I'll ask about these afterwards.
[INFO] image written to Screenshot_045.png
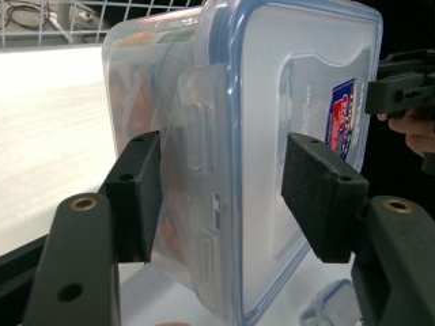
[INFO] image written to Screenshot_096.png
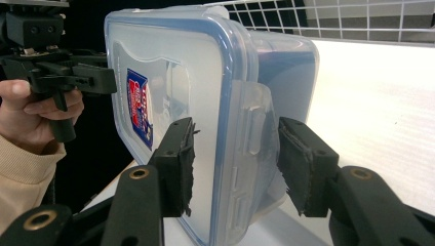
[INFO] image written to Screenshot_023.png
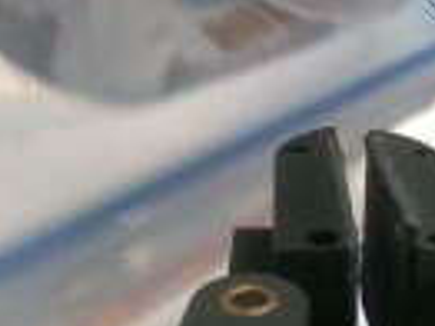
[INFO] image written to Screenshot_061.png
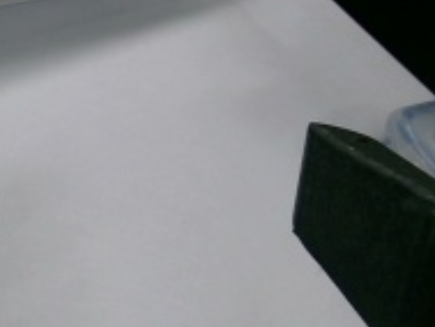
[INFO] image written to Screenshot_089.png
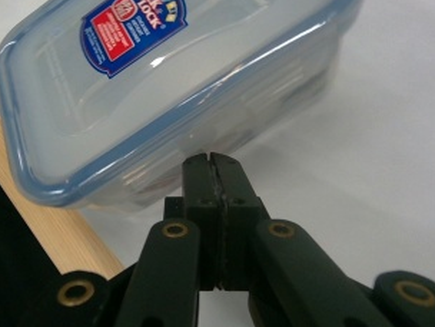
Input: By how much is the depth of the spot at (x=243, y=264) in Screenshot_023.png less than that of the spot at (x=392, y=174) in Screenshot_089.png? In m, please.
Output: 0.040
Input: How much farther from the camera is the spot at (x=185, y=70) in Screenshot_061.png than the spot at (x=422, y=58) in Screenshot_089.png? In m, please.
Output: 0.179
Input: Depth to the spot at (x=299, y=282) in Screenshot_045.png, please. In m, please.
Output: 0.450
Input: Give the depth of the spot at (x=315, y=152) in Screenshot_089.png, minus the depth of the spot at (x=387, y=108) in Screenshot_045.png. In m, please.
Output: -0.072
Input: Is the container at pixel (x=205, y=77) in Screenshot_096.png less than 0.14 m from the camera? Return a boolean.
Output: true
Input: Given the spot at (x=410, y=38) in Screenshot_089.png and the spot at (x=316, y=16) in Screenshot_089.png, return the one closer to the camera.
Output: spot at (x=316, y=16) in Screenshot_089.png
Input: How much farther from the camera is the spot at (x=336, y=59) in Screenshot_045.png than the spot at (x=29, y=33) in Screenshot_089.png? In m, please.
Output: 0.031
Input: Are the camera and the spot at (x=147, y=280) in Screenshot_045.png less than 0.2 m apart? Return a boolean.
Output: false
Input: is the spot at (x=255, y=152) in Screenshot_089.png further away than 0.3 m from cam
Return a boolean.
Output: false
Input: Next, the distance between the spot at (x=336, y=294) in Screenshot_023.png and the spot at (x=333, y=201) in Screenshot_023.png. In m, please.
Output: 0.015
